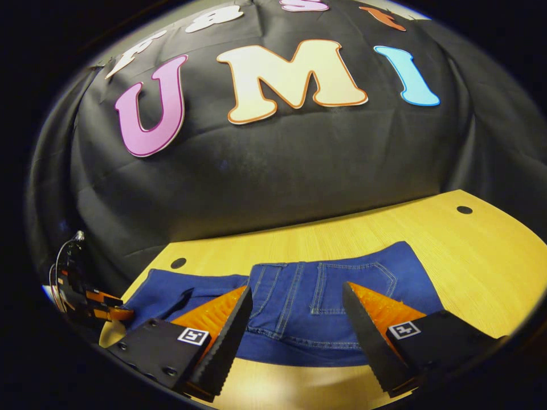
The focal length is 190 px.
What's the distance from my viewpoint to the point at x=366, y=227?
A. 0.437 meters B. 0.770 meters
A.
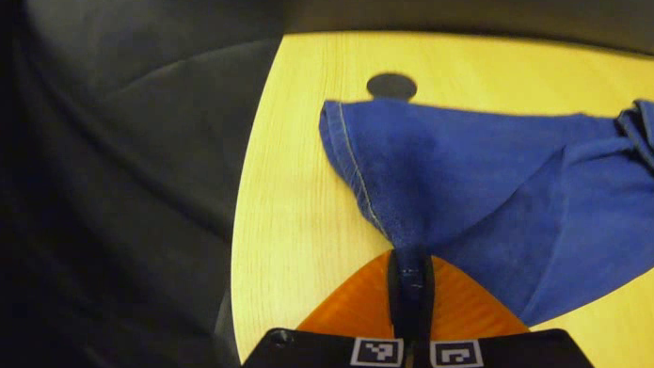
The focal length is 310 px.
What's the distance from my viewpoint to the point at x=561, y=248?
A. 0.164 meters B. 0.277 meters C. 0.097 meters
A.
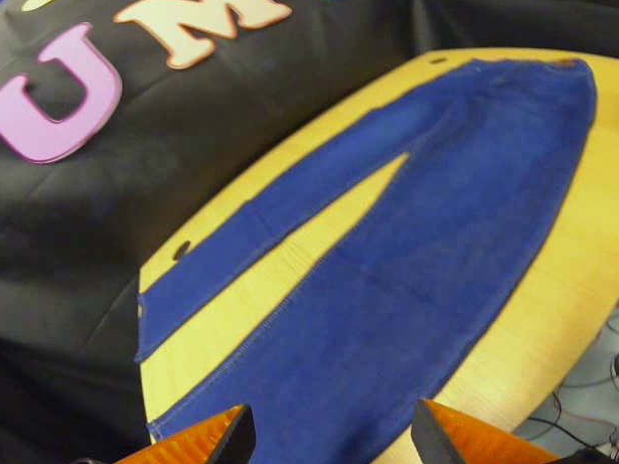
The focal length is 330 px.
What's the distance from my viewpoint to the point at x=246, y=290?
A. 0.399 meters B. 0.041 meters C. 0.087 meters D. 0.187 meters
A.
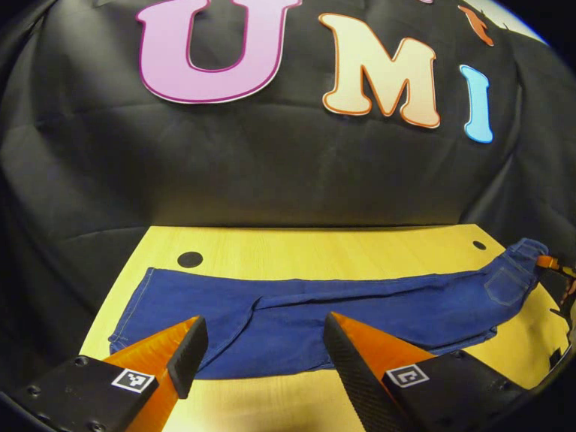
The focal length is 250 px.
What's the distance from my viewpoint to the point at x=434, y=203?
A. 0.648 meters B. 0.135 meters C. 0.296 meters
A.
